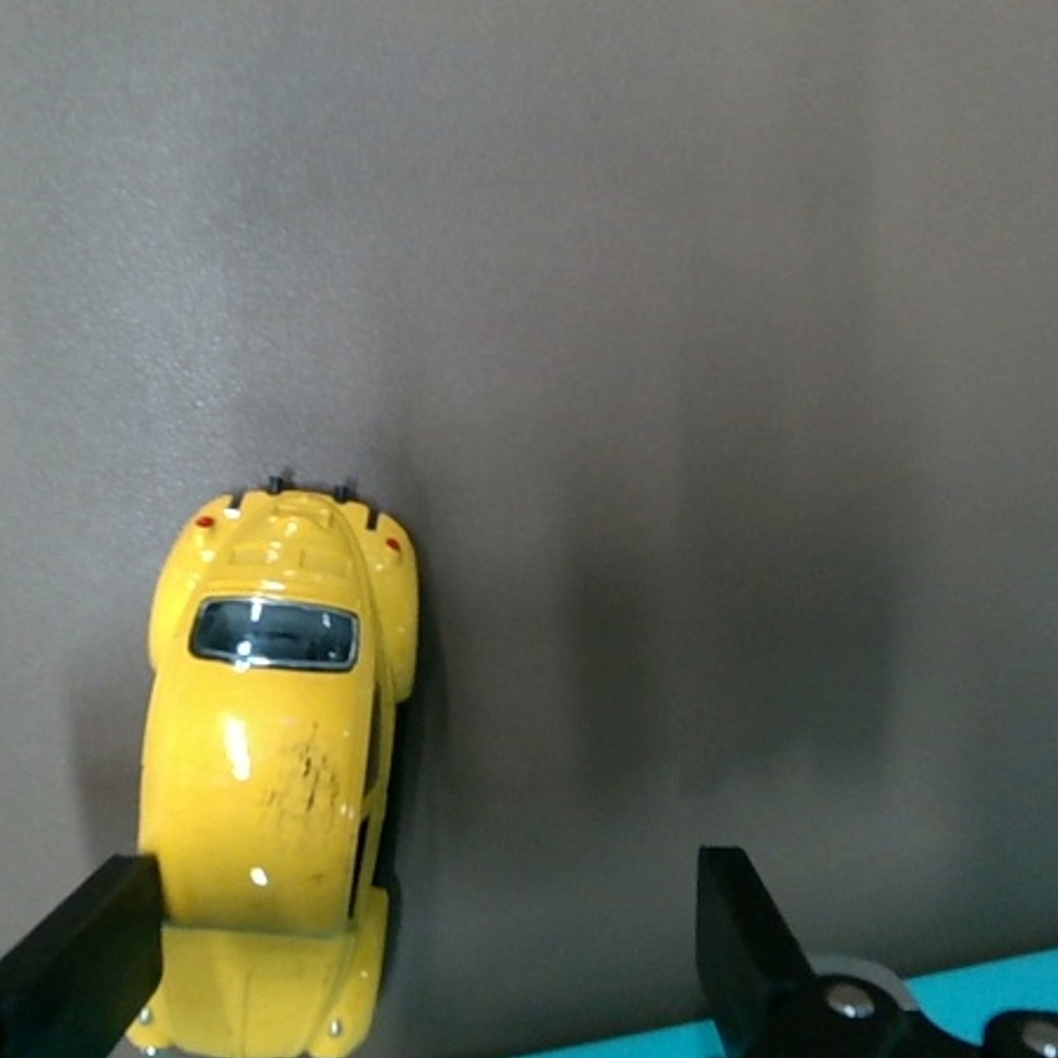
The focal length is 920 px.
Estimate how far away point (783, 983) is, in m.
0.11
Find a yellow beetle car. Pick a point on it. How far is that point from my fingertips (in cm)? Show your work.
Where the fingertips would meet: pixel (430, 864), depth ~ 16.4 cm
Yellow beetle car: pixel (283, 613), depth ~ 14.6 cm
Forward = object depth - fingertip depth = 14.6 - 16.4 = -1.8 cm
Right of the fingertips ~ -2.2 cm
Down from the fingertips ~ -4.7 cm
Straight-line distance = sqrt(forward**2 + right**2 + down**2) = sqrt((-1.8)**2 + (-2.2)**2 + (-4.7)**2) = 5.5 cm
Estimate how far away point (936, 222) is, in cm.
17.4
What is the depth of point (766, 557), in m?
0.18
